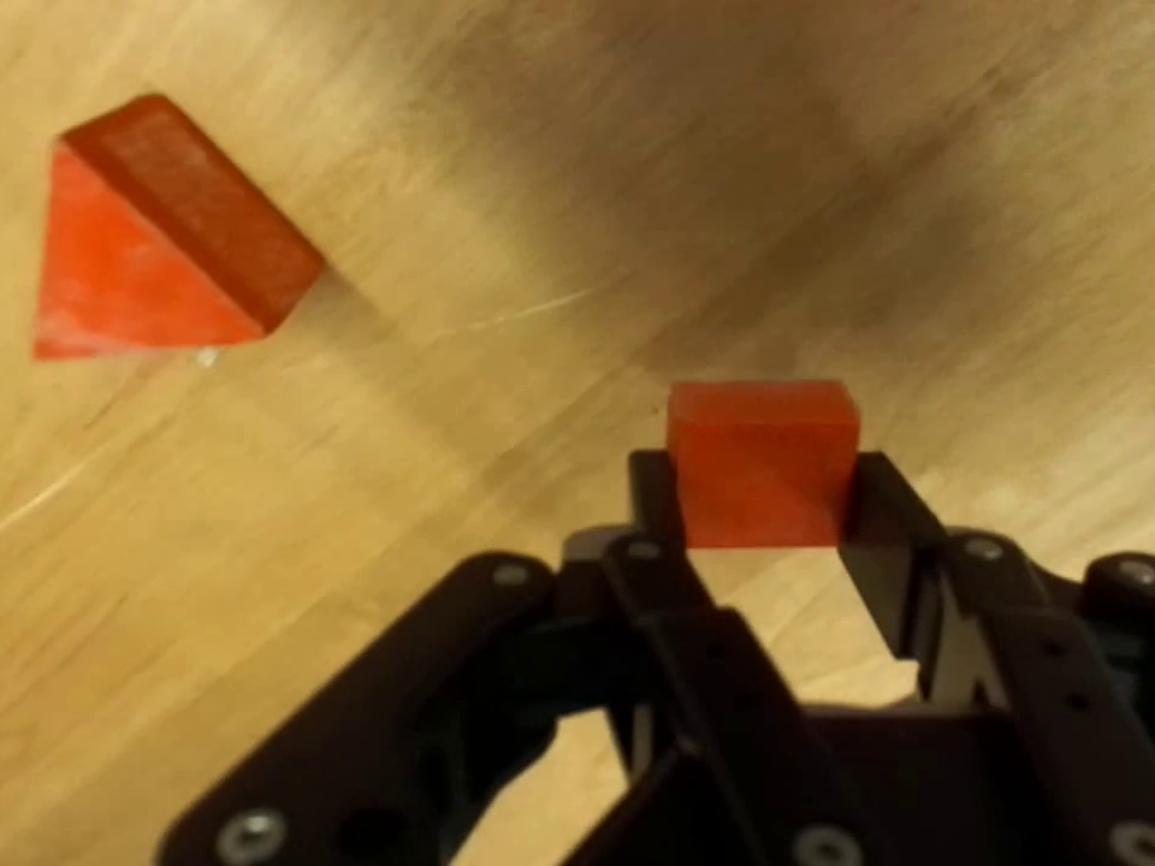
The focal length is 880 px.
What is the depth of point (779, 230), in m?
0.195
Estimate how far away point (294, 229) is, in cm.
19.2
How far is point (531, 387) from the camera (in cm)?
21.6
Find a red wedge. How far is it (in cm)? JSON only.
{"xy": [171, 248], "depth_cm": 15.4}
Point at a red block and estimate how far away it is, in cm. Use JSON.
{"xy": [764, 481], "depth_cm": 16.3}
